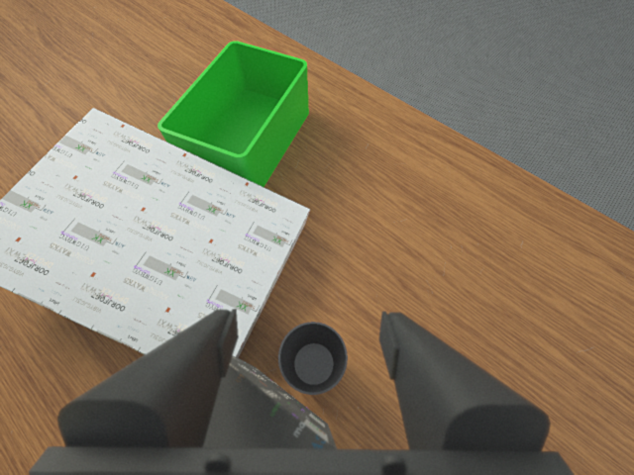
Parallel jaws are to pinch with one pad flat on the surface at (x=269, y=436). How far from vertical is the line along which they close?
~0°
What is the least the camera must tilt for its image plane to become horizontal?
~26°
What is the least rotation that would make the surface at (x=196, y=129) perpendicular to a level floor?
~0°
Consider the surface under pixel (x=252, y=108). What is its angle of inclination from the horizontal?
~0°
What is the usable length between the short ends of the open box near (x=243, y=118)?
~13.3 centimetres
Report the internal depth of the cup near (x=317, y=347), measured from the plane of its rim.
~4.7 centimetres
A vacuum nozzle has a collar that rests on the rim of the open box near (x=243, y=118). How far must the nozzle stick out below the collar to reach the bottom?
~5.9 centimetres
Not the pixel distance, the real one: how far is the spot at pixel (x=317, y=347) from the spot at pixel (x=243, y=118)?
~27.1 centimetres
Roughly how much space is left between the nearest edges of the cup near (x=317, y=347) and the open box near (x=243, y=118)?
~14.9 centimetres
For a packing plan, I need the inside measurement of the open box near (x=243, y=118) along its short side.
~8.6 centimetres
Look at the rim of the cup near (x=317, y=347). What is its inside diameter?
~4.4 centimetres
